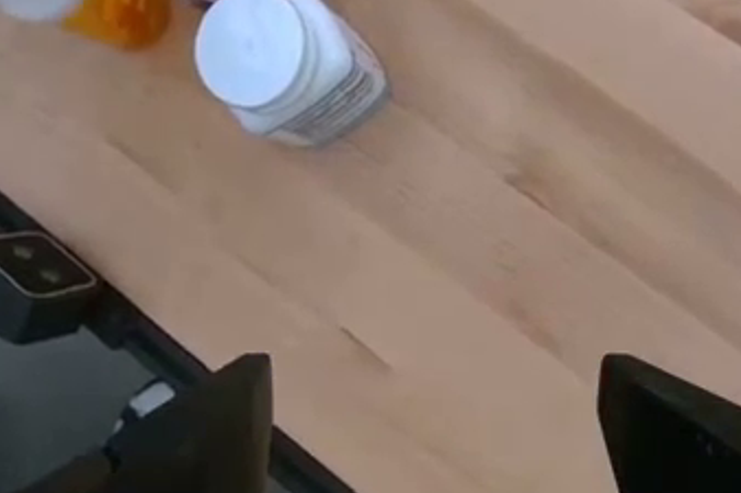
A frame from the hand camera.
With the camera unmoved, the horizontal direction the white cap at pixel <253, 38> must move in to be centred is right.
The translation of the white cap at pixel <253, 38> that puts it where the white bottle at pixel <286, 64> is, in camera coordinates, is 0.4 inches right, 0.4 inches down and 0.1 inches back.
